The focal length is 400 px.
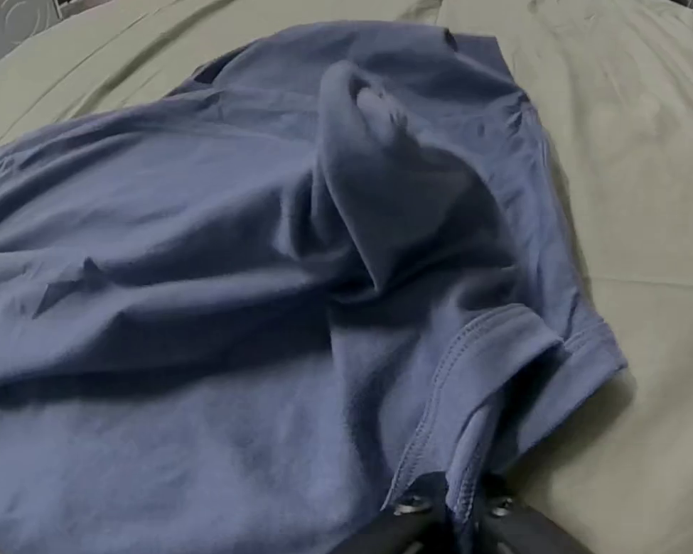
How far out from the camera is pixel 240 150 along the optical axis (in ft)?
0.685

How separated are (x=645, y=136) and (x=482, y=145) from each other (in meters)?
0.133

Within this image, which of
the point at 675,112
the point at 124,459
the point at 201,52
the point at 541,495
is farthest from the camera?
the point at 201,52

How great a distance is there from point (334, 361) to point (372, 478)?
0.134ft

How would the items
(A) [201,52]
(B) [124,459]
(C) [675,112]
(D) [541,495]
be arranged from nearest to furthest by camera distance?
(D) [541,495] → (B) [124,459] → (C) [675,112] → (A) [201,52]

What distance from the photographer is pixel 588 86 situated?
251 mm

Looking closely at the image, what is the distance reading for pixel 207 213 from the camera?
16.0 cm

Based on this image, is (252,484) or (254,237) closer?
(252,484)

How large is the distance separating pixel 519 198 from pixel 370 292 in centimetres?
8.3

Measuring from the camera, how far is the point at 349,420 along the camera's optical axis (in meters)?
0.122

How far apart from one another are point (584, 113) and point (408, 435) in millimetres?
240

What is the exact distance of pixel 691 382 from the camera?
0.374ft

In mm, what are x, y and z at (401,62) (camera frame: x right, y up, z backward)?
(26, 126, -216)

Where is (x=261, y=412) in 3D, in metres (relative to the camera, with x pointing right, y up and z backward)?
(-0.031, -0.046, -0.136)

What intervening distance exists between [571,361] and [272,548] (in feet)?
0.381

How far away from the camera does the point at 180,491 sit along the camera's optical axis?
12.2 cm

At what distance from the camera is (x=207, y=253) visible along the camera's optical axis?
6.28 inches

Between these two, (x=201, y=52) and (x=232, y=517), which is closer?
(x=232, y=517)

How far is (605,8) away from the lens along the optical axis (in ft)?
1.333

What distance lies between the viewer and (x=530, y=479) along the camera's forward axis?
0.356 feet

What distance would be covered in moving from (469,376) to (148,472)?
11.8 centimetres

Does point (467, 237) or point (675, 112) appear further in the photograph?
point (675, 112)

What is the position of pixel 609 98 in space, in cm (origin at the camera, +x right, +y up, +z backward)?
(18.7, 14.2, -24.0)
